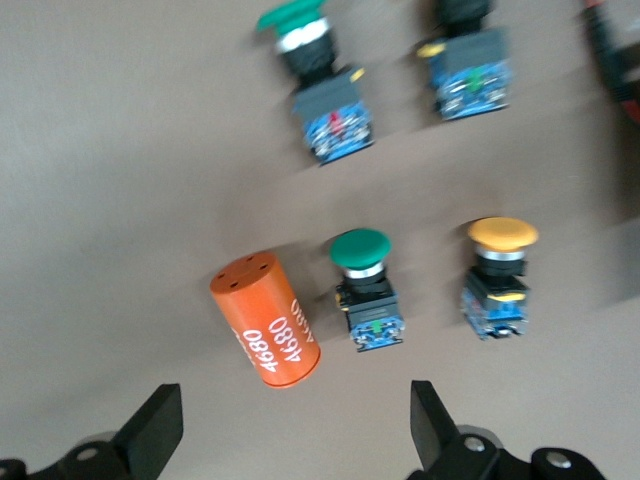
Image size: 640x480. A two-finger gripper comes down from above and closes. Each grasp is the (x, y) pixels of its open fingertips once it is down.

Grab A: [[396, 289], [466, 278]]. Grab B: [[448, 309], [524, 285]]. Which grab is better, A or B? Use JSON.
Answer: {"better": "B", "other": "finger_hits_object"}

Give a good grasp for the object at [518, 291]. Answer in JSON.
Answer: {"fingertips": [[443, 271], [534, 265]]}

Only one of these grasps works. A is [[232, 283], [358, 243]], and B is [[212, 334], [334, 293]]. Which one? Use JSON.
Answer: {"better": "B", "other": "finger_hits_object"}

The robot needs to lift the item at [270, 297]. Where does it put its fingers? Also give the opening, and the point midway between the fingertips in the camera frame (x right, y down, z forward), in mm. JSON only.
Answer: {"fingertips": [[229, 330], [315, 293]], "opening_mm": 65, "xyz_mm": [-35, 46, 263]}

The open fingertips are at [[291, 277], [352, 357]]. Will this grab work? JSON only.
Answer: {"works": false, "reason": "slips"}

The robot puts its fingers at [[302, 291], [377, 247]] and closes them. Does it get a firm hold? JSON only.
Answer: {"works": false, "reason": "finger_hits_object"}

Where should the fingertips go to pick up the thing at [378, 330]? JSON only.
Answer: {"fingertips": [[320, 295], [404, 275]]}

